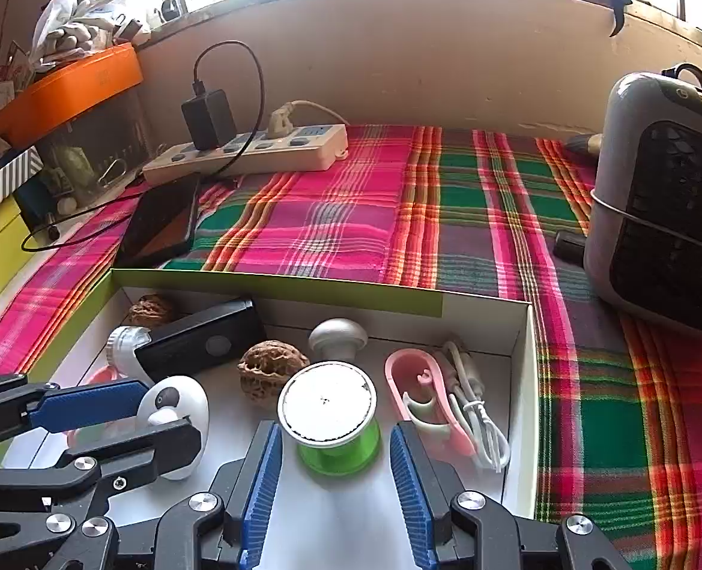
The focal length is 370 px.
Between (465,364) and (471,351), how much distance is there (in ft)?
0.075

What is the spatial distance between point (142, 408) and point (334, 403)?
0.295 feet

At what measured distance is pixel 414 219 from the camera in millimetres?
261

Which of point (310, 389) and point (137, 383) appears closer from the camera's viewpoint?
point (310, 389)

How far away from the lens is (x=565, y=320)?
0.577ft

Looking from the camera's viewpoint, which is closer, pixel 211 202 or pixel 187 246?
pixel 187 246

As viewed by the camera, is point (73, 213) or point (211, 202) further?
point (73, 213)

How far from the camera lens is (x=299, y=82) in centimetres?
45.7

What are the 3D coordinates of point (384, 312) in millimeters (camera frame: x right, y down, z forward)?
(15, 12, 166)

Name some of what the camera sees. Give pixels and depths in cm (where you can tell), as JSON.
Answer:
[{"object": "green spool", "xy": [332, 416], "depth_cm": 11.6}, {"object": "white cable", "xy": [478, 422]}, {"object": "plaid cloth", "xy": [323, 218], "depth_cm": 27.4}, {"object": "grey heater", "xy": [683, 206]}, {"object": "power strip", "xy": [248, 159], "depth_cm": 36.3}, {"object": "pink clip", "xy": [418, 392], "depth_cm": 14.1}]

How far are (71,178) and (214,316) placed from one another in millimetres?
468

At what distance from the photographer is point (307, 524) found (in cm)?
11.5

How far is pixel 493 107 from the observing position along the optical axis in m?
0.412

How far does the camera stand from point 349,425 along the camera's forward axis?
0.113 m

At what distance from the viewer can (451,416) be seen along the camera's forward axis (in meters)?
0.125

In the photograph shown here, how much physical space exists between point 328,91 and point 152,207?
0.280 meters

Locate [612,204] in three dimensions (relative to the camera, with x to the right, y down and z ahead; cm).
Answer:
(12.8, -4.4, 14.6)

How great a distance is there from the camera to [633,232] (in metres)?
0.141
